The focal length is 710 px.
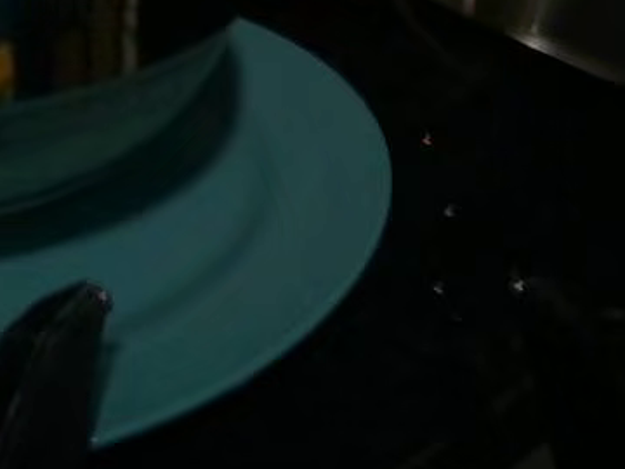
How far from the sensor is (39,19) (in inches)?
4.81

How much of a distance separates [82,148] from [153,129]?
0.080 ft

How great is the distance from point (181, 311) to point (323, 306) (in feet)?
0.102

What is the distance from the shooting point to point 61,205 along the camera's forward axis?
0.589 feet

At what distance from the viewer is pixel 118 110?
15.2 centimetres

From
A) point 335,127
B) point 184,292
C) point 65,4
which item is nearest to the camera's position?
point 65,4

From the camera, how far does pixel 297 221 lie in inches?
6.91

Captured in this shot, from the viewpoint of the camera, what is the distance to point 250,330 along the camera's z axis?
5.70 inches

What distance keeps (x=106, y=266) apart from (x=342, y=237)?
5.6 cm

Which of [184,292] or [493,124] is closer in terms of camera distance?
[184,292]

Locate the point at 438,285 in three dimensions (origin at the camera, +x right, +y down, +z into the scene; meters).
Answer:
(0.032, 0.013, 0.187)

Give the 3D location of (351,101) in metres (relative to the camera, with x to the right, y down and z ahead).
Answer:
(0.012, -0.040, 0.211)

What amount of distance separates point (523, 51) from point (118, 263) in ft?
0.727

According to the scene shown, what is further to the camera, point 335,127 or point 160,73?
point 335,127

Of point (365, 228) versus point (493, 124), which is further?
point (493, 124)

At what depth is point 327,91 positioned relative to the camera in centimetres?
21.8

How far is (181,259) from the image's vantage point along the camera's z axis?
0.167m

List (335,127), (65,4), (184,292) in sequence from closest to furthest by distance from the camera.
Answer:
(65,4) < (184,292) < (335,127)

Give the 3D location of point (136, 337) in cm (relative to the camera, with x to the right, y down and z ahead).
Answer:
(-3.6, 2.1, 14.5)

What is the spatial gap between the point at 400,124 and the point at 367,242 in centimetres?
9.9

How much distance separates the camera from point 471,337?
17.4 centimetres

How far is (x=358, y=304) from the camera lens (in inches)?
6.99

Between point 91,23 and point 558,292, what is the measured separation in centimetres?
9.4
